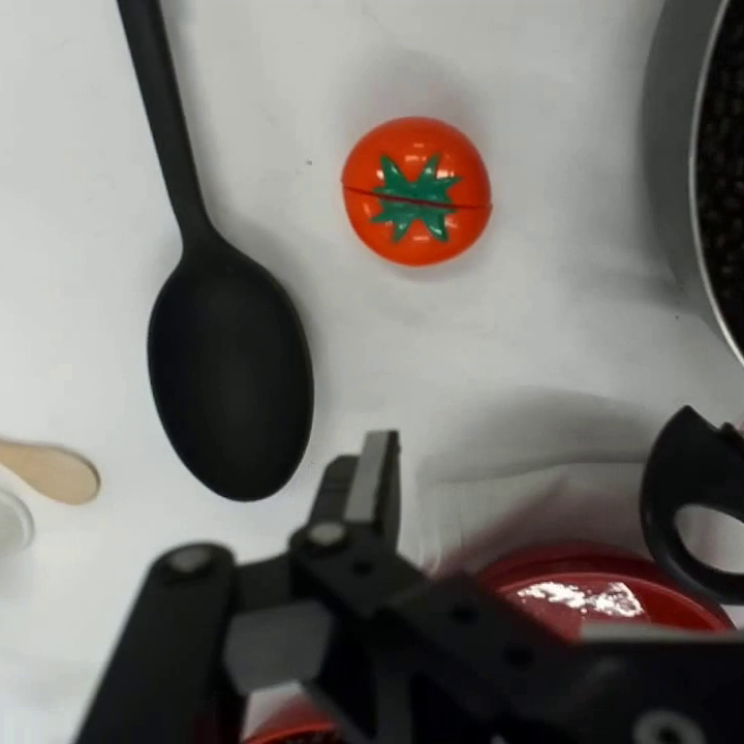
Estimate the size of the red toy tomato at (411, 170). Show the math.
Physical span ~ 5.5 cm
Edges: (400, 119), (432, 263)
Apparent span = sqrt((432 - 400)**2 + (263 - 119)**2) = 148 px
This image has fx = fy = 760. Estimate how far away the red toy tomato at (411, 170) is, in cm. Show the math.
Depth = focal length * physical span / apparent span = 760 * 5.5 / 148 = 28.2 cm
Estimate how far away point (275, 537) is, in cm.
40.8
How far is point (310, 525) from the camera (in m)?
0.118
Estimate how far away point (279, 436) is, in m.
0.353
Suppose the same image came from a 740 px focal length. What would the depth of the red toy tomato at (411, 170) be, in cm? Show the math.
Depth = focal length * physical span / apparent span = 740 * 5.5 / 148 = 27.5 cm
